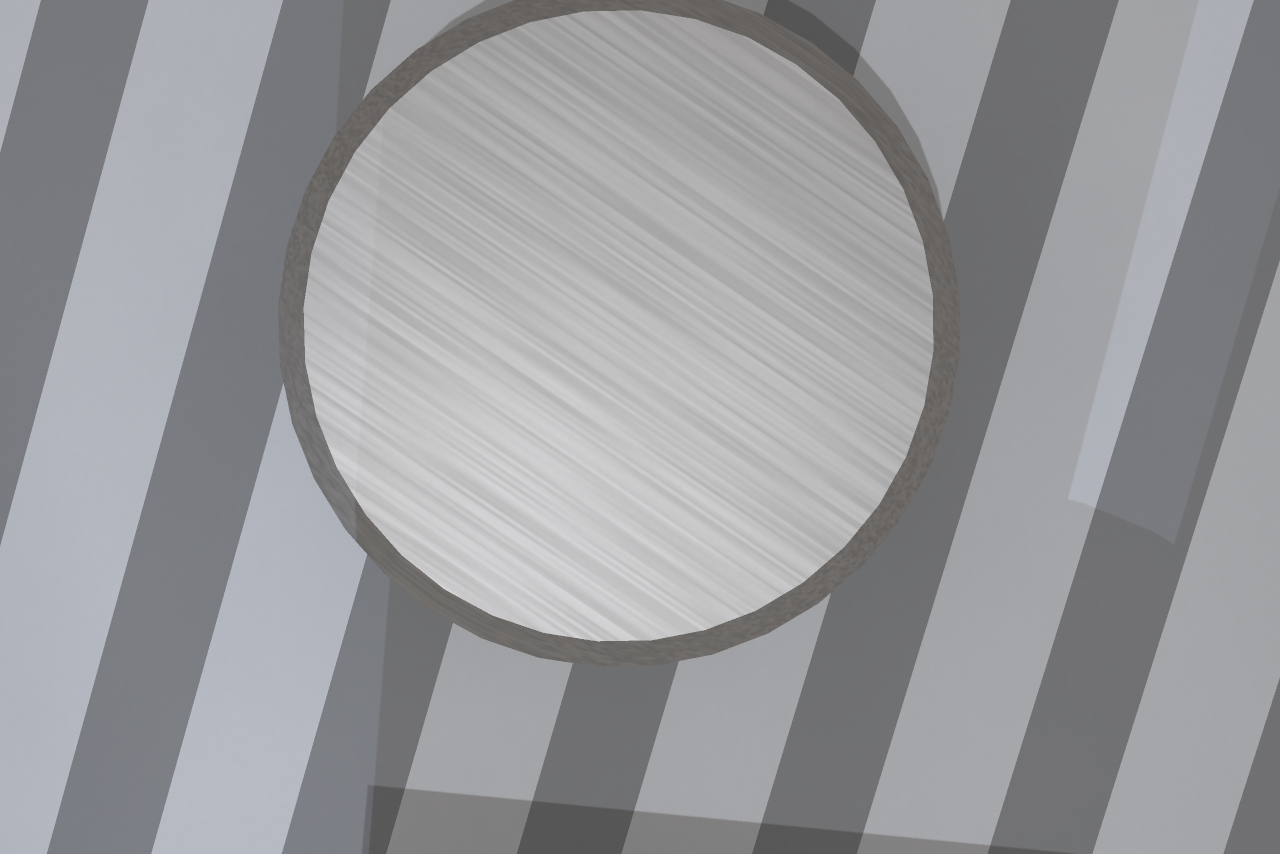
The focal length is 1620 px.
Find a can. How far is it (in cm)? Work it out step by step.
Pixel: (619, 327)
Opposite edges: (279, 333), (959, 333)
Apparent span = 959 - 279 = 680 px
Physical span ≈ 8.4 cm
Depth = focal length · physical span / apparent span = 1620 · 8.4 / 680 = 20.0 cm
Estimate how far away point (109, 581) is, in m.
0.235
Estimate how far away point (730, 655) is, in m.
0.235
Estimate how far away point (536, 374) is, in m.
0.198
